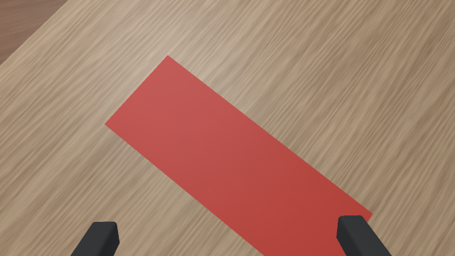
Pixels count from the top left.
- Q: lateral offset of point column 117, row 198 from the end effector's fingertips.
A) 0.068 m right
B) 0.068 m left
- B) 0.068 m left
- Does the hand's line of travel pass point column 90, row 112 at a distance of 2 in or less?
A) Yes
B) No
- B) No
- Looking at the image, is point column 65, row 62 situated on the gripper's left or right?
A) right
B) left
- B) left
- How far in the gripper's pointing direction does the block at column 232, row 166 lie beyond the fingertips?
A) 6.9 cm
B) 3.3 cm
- A) 6.9 cm
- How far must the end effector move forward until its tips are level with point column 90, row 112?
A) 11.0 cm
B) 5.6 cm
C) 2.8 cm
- A) 11.0 cm
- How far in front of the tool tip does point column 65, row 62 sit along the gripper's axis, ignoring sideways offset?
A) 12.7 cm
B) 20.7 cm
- A) 12.7 cm
